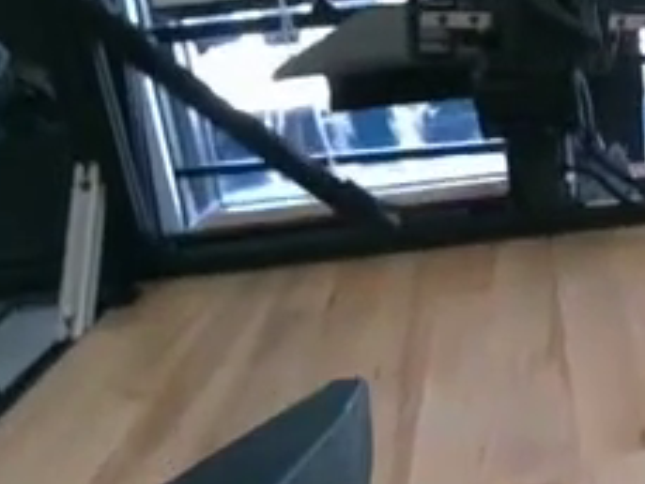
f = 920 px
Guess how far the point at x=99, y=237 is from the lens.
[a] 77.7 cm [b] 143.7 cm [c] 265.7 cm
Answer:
[a]
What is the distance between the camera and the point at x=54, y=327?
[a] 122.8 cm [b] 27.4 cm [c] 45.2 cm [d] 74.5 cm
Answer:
[d]
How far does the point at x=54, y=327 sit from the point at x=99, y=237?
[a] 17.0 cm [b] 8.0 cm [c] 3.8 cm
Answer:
[b]
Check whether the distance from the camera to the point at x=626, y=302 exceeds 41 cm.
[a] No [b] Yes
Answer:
[b]
